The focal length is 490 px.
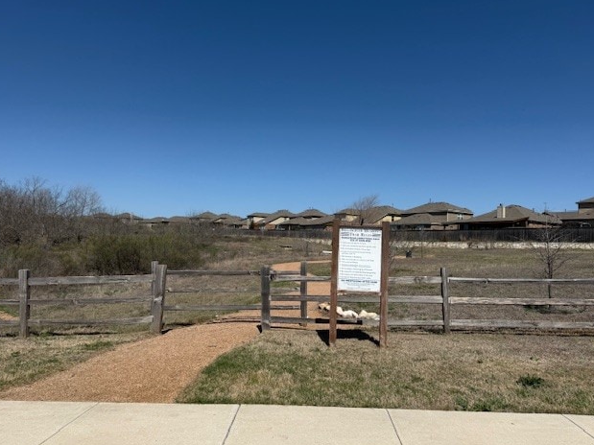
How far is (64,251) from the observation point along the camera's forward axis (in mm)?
28378

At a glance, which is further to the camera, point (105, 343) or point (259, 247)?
point (259, 247)

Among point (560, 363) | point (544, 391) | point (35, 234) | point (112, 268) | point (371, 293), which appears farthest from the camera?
point (35, 234)

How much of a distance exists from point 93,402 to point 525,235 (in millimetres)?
57452

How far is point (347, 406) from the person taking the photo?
5498mm

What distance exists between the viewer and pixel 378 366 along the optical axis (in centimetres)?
704

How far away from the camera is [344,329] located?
9793 millimetres

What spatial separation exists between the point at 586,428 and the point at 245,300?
41.6 feet

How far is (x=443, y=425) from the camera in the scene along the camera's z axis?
16.0 ft

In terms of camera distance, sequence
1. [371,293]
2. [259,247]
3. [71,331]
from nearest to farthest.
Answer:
[371,293], [71,331], [259,247]

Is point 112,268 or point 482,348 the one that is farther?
point 112,268

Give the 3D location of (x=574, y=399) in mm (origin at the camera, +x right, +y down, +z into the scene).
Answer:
(3235, 2066, 5705)

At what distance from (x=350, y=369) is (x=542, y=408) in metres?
2.46

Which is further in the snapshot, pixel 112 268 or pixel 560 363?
pixel 112 268

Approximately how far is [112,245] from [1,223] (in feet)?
51.6

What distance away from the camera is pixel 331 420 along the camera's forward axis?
4983 millimetres

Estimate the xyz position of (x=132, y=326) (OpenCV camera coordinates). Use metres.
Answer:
(-3.90, 2.48, 11.66)

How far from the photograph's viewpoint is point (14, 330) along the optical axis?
482 inches

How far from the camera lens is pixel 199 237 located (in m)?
44.8

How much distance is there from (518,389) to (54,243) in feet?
133

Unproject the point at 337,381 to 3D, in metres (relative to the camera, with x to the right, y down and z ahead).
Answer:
(0.52, 2.06, 6.36)

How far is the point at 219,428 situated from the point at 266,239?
70549 millimetres

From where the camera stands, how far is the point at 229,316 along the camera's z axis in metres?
12.4
